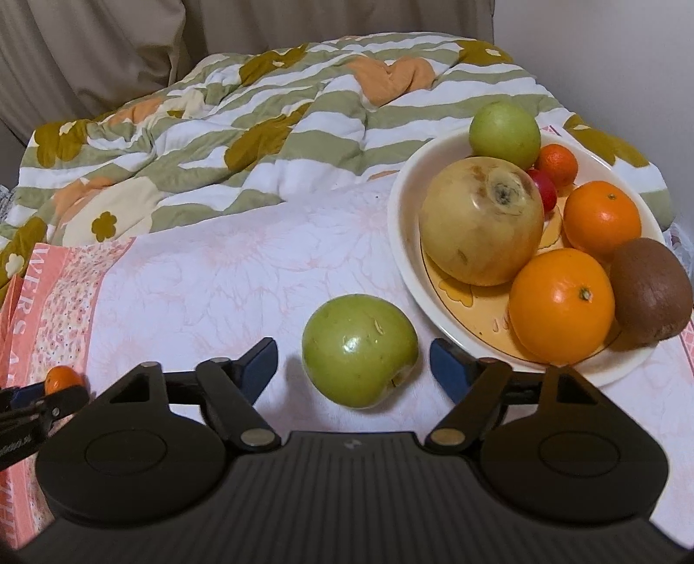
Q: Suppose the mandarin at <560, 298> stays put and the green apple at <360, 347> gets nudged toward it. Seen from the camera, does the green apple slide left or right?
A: right
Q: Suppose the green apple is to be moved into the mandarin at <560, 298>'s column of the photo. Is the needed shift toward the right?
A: yes
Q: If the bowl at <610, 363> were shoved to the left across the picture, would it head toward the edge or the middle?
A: the middle
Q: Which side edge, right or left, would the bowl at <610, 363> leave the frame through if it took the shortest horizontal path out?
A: right
